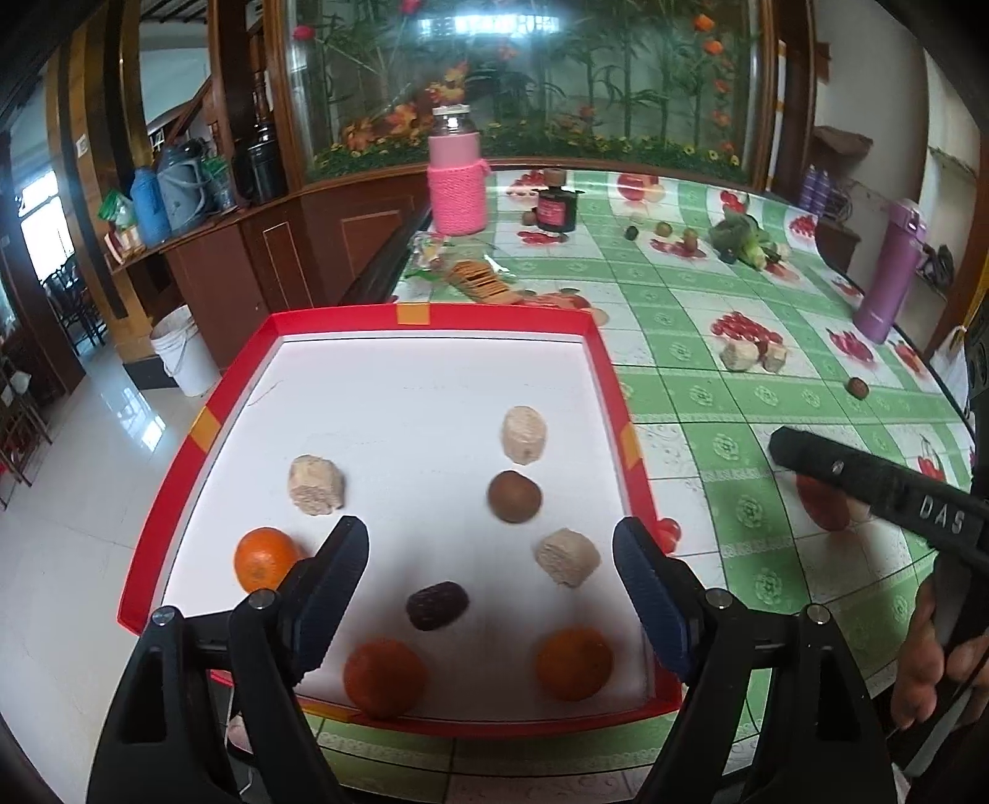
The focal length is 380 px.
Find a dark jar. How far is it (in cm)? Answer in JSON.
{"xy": [557, 209], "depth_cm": 45.9}
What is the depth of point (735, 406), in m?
0.244
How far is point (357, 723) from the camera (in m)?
0.095
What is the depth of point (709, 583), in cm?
15.9
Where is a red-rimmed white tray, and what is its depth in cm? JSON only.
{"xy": [185, 477], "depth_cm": 17.4}
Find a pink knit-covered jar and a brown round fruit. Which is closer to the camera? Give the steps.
Pink knit-covered jar: at (458, 179), depth ≈ 41.7 cm
Brown round fruit: at (513, 496), depth ≈ 17.2 cm
Comparison: 17.2 < 41.7
Closer: brown round fruit
